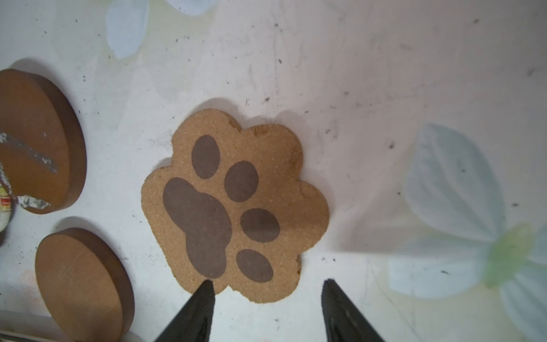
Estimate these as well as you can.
- Euclidean the paw coaster seen at (236, 204)–the surface at (459, 156): 11.3 cm
- farther from camera (the surface at (459, 156) vs the surface at (147, 60)): The surface at (147, 60)
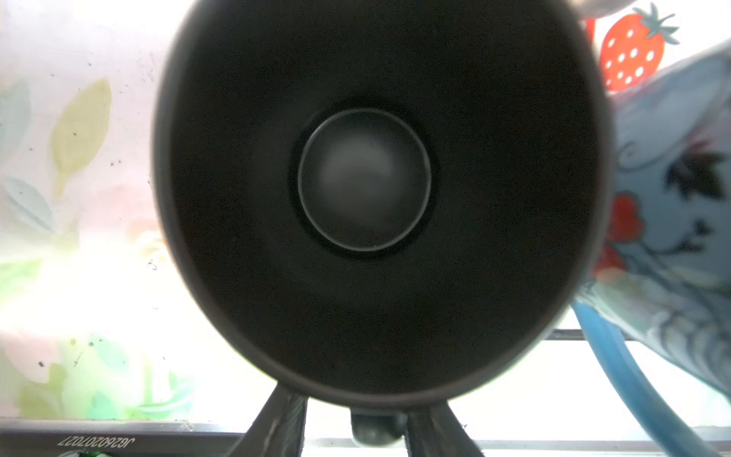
- Euclidean the surface at (656, 125)–the surface at (96, 47): 22.6 cm
- farther from camera (the surface at (616, 379) vs the surface at (656, 125)): The surface at (616, 379)
